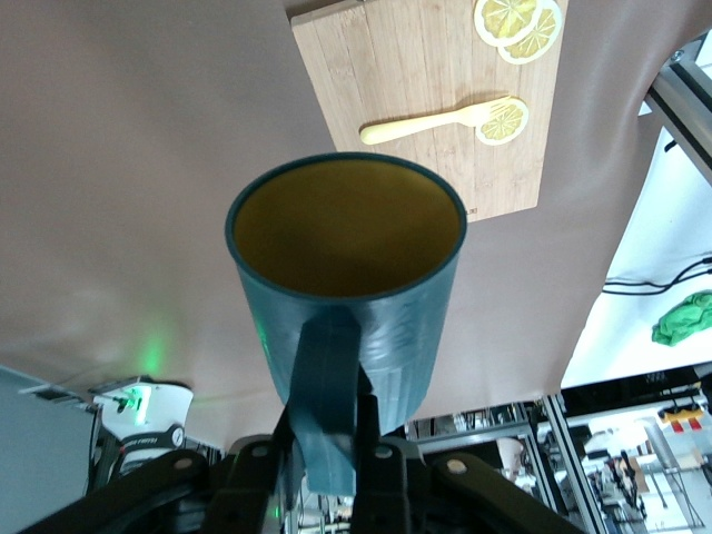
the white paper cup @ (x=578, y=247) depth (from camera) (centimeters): White paper cup not visible
